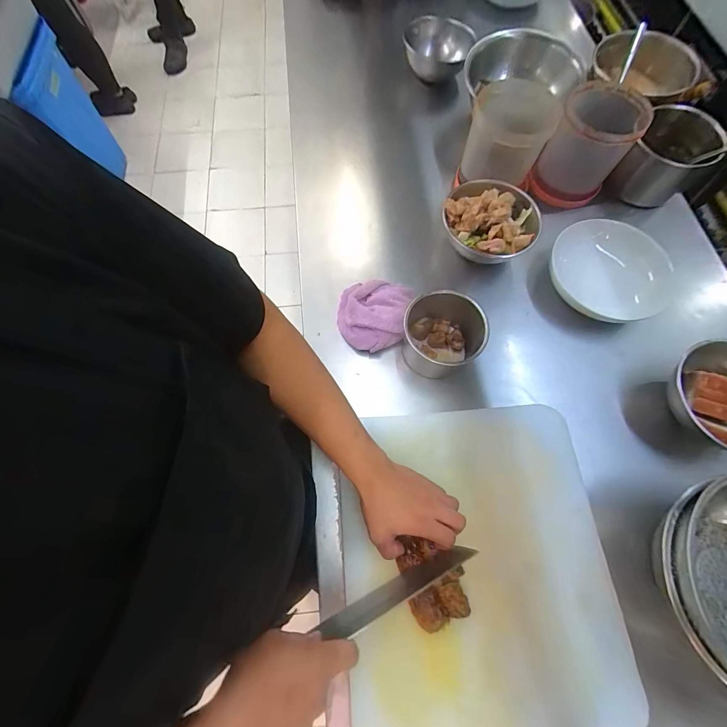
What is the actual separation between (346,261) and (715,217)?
194.0 cm

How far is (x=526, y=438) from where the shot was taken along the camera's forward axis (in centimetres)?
48.5

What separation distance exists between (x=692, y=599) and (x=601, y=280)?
1.518 feet

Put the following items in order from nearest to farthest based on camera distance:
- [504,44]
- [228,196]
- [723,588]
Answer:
[723,588], [504,44], [228,196]

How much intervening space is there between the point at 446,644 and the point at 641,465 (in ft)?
1.315

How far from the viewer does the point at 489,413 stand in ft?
1.663

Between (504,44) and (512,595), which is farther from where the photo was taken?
(504,44)

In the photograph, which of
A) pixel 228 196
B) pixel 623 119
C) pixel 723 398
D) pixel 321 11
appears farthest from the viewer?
pixel 228 196

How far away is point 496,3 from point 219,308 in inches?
54.72

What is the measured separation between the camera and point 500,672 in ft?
1.303

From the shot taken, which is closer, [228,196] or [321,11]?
[321,11]

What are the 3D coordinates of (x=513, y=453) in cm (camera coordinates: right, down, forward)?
(21.6, 12.9, 48.3)

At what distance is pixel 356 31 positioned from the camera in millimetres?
1002

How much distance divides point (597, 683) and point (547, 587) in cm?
9.7

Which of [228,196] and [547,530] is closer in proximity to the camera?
[547,530]

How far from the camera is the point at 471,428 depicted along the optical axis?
499 mm

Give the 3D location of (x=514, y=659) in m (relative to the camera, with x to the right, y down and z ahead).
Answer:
(0.180, 0.354, 0.400)

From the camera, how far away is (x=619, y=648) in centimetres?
39.5

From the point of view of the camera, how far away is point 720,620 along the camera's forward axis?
0.409m

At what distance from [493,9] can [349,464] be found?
1.413 meters

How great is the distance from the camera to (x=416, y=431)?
1.650ft

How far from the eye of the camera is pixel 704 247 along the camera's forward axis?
2.140 ft

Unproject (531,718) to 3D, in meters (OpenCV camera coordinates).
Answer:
(0.190, 0.402, 0.380)
